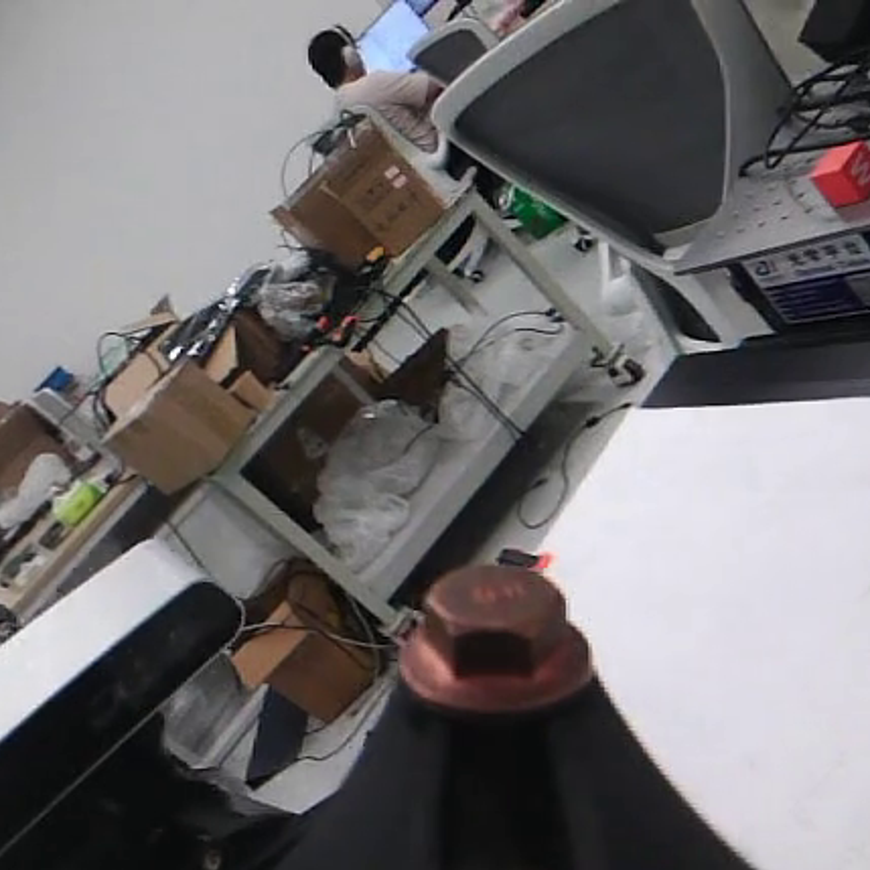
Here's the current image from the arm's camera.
The breadth of the box at (179, 435) is about 0.8ft.
Of the two, the copper bolt at (493, 647) and the box at (179, 435), the one nearest the camera is the copper bolt.
